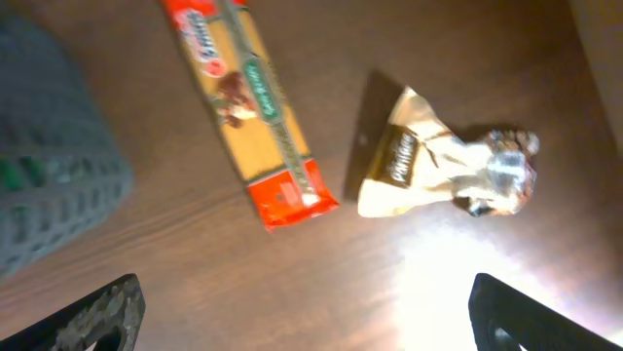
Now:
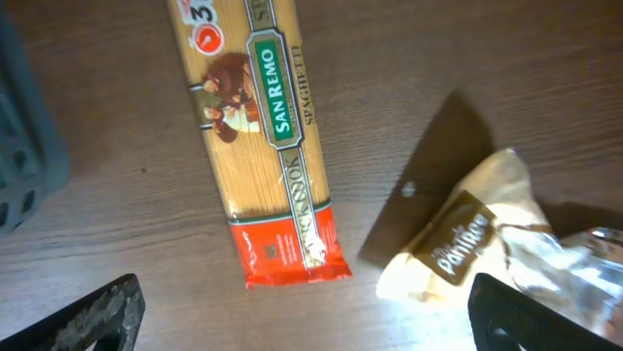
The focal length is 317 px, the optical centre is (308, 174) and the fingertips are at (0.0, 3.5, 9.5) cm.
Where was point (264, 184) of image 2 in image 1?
[266, 151]
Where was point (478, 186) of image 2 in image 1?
[399, 117]
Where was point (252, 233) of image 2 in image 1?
[263, 187]
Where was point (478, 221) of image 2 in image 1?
[407, 139]
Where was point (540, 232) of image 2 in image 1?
[448, 137]
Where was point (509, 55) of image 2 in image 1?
[400, 40]
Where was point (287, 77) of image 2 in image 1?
[267, 81]
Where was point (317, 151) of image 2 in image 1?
[296, 122]
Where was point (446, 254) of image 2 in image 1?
[395, 168]
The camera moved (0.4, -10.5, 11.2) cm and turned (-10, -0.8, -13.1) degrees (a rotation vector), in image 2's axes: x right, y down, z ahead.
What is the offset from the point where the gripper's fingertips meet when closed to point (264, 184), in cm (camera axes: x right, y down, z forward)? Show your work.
Same point in image 1: (266, 151)
Lens distortion: small
With the camera's turn undone = (266, 151) rotated by (10, 0.8, 13.1) degrees = (282, 86)
Disparity in y = 86 - 184 = -98 px
Pixels from centre = 86 - 174 = -88 px
Depth = (focal length * move down - pixels from centre * move ahead) / disparity = (317 * (-10.5) - (-88) * 11.2) / (-98) = (-3328.5 - (-985.6)) / (-98) = -2342.9 / (-98) = 23.9 cm
Right of the camera = (x - centre x) * depth / focal length = (264 - 308) * 23.9 / 317 = -3.3 cm
Down from the camera = (y - centre y) * depth / focal length = (184 - 174) * 23.9 / 317 = 0.8 cm
Offset = (right, down, depth) - fingertips = (-3.3, 0.8, 23.9) - (0.0, 3.5, 9.5) = (-3.3, -2.7, 14.4) cm
Between the fingers? no
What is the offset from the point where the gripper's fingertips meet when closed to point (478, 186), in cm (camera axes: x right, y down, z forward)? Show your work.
Same point in image 1: (399, 117)
Lens distortion: small
With the camera's turn undone = (399, 117) rotated by (10, 0.8, 13.1) degrees = (425, 82)
Disparity in y = 82 - 186 = -104 px
Pixels from centre = 82 - 174 = -92 px
Depth = (focal length * move down - pixels from centre * move ahead) / disparity = (317 * (-10.5) - (-92) * 11.2) / (-104) = (-3328.5 - (-1030.4)) / (-104) = -2298.1 / (-104) = 22.1 cm
Right of the camera = (x - centre x) * depth / focal length = (478 - 308) * 22.1 / 317 = 11.9 cm
Down from the camera = (y - centre y) * depth / focal length = (186 - 174) * 22.1 / 317 = 0.8 cm
Offset = (right, down, depth) - fingertips = (11.9, 0.8, 22.1) - (0.0, 3.5, 9.5) = (11.9, -2.7, 12.6) cm
Between the fingers? no
